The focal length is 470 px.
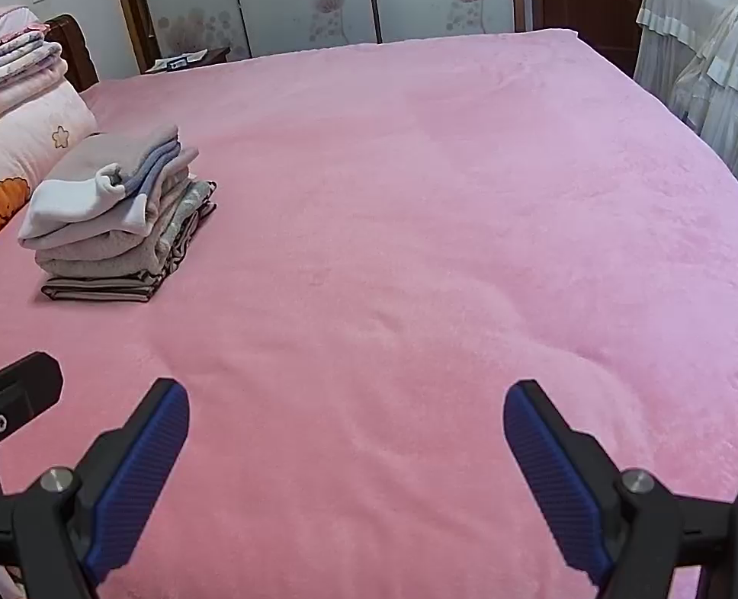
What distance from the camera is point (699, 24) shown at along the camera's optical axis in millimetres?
1126

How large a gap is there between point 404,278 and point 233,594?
1.251ft

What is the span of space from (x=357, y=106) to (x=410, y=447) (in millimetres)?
859

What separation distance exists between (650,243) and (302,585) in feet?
1.803

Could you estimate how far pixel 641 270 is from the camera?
49.4cm

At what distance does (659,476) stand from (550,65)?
3.682ft

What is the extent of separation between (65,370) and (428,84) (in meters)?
1.025

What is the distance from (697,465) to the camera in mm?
318

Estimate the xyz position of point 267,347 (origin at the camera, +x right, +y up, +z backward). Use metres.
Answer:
(-0.108, -0.052, -0.489)

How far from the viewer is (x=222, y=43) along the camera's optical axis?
7.153ft

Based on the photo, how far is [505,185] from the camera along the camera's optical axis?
26.25 inches

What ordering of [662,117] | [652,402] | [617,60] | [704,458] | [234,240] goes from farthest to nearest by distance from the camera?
[617,60] → [662,117] → [234,240] → [652,402] → [704,458]

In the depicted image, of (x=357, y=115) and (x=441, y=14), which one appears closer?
(x=357, y=115)

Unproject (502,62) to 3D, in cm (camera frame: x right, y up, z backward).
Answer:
(38.6, 66.0, -115.8)

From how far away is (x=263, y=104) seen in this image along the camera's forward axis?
3.754 ft

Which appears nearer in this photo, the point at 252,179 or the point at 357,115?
the point at 252,179

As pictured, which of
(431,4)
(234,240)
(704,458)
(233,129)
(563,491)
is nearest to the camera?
(563,491)

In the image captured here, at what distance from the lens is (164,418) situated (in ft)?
0.321

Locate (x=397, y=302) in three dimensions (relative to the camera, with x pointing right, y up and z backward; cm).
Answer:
(3.2, -0.4, -51.4)

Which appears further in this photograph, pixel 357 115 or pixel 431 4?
pixel 431 4

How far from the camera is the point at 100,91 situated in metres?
1.605

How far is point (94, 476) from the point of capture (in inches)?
2.90

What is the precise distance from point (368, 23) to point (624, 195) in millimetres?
1930
